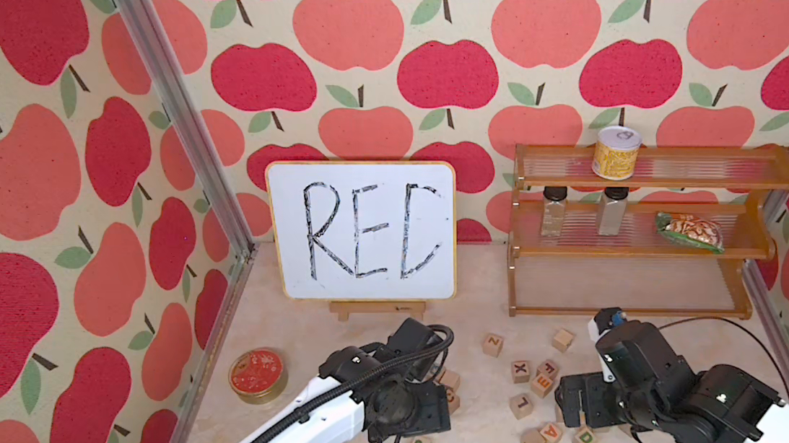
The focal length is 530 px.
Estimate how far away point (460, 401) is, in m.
0.964
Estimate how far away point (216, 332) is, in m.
1.137
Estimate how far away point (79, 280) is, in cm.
74.1
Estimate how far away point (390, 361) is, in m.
0.632
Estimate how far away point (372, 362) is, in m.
0.584
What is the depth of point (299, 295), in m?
1.069
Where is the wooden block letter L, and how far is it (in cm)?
(521, 405), 94.1 cm
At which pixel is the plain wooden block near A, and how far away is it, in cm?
(532, 441), 90.9 cm
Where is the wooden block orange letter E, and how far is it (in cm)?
(543, 384), 96.4 cm
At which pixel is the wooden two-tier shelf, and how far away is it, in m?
(689, 201), 1.163 m
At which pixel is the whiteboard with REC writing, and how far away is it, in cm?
(349, 230), 100.5 cm
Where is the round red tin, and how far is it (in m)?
(258, 373), 0.968 m
